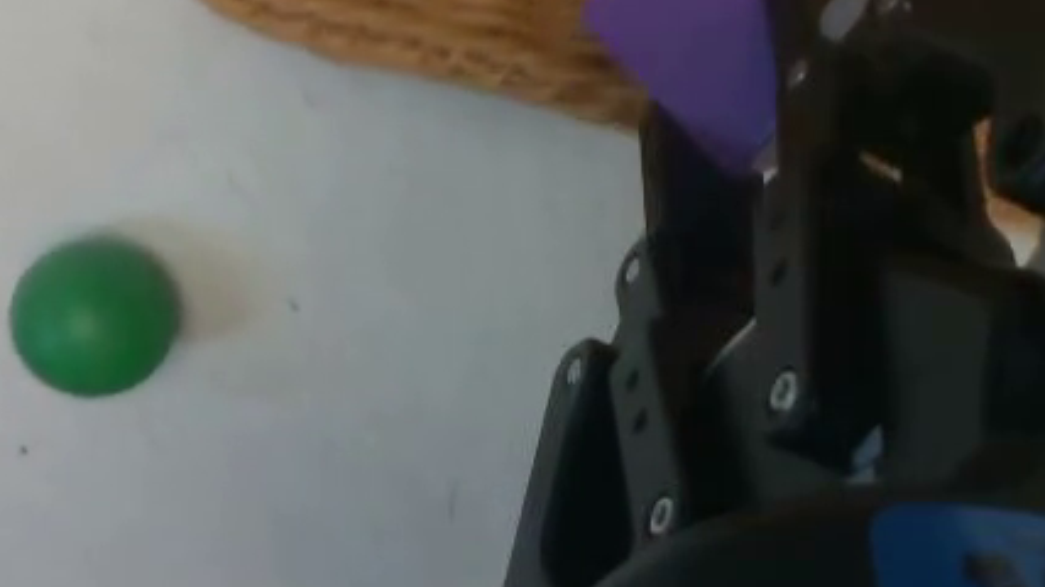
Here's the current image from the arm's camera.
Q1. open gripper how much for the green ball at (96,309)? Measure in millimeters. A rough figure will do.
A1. 45 mm

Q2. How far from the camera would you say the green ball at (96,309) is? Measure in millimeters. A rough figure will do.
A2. 400 mm

